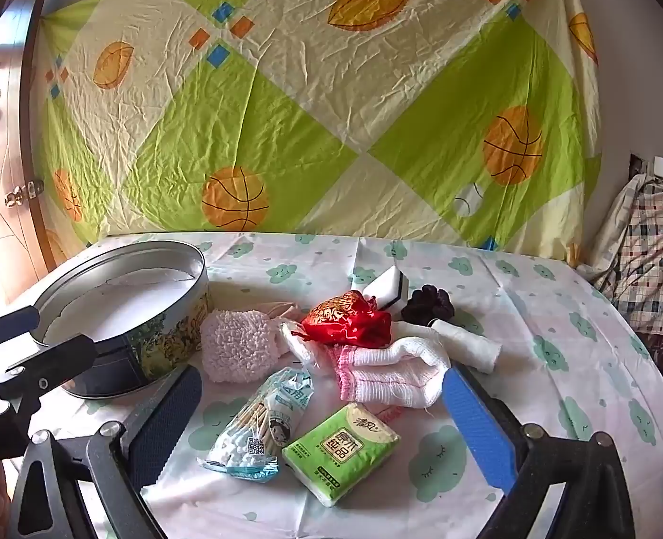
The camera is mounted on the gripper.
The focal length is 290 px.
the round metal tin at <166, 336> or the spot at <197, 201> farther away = The spot at <197, 201>.
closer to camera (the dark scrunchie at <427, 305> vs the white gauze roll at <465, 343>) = The white gauze roll.
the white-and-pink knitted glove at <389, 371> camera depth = 22.2 cm.
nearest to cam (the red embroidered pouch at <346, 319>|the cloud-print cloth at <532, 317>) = The red embroidered pouch.
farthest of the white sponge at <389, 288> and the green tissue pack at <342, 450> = The white sponge.
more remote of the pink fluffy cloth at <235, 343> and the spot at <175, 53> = The spot at <175, 53>.
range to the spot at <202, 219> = 58.1 cm.
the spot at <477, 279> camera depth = 43.3 cm.
